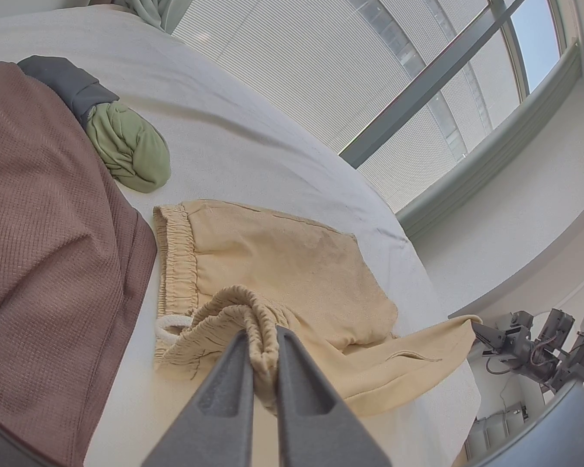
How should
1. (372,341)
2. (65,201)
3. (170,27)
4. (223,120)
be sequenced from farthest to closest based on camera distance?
(170,27) > (223,120) > (372,341) > (65,201)

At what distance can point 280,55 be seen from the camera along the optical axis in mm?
936

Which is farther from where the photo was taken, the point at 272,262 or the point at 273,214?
the point at 273,214

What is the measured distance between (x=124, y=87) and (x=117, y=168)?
8.65 inches

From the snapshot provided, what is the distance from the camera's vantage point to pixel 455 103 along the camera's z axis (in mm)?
1215

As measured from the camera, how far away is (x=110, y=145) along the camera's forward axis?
0.183 metres

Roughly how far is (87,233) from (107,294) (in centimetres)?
4.9

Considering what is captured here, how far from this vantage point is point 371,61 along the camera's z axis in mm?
1041

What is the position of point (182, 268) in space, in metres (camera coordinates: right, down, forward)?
(-0.100, 0.034, 0.190)

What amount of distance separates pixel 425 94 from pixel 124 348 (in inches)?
65.00

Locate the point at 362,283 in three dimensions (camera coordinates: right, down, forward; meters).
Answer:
(0.145, 0.103, 0.451)

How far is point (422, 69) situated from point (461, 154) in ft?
2.569

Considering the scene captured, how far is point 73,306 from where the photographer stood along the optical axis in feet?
0.343

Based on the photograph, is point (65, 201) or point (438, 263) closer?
point (65, 201)

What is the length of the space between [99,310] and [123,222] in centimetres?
8.8

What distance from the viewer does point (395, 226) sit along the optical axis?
1.228m

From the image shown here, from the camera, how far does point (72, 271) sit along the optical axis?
0.362 ft

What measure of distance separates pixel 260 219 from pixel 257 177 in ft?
0.507

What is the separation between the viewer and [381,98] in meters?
1.233

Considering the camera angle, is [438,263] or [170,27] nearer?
[170,27]

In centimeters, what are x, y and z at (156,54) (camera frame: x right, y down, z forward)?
(-37.3, -50.9, 44.1)

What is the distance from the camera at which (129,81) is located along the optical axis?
290 mm

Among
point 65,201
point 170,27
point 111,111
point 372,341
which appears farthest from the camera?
point 170,27
